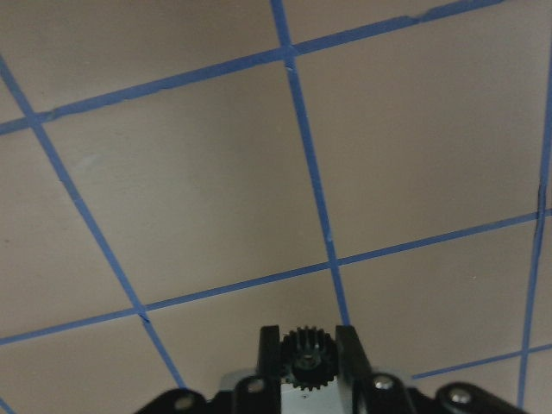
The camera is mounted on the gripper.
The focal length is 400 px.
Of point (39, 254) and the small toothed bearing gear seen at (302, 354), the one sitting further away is point (39, 254).
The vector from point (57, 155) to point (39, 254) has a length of 12 centimetres.
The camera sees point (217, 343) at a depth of 52 centimetres.
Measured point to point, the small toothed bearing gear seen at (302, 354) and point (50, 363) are 50 centimetres apart.
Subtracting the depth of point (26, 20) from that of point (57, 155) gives 6 centimetres.
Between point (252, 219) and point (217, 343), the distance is 19 centimetres.
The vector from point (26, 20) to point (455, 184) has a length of 43 centimetres.
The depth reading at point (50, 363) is 52 centimetres.
